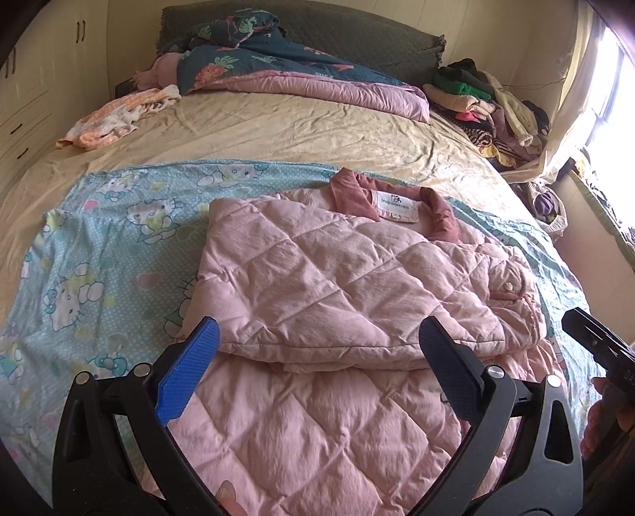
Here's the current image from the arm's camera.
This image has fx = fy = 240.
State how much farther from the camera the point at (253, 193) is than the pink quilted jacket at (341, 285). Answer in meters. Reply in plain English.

From the camera, the point at (253, 193) is more distant than the pink quilted jacket at (341, 285) by 0.161 metres.

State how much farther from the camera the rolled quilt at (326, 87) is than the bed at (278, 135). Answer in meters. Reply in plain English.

From the camera, the rolled quilt at (326, 87) is more distant than the bed at (278, 135) by 0.296 metres.

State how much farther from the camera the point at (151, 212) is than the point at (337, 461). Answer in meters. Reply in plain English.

From the camera, the point at (151, 212) is more distant than the point at (337, 461) by 0.172 metres.

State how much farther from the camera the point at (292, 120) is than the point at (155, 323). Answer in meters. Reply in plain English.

From the camera, the point at (292, 120) is more distant than the point at (155, 323) by 0.452 metres.

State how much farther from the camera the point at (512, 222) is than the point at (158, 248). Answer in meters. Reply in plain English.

From the camera, the point at (512, 222) is more distant than the point at (158, 248) by 0.251 metres.

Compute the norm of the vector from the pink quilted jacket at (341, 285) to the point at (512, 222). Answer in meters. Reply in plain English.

The segment joining the pink quilted jacket at (341, 285) and the point at (512, 222) has a length of 0.635 metres.

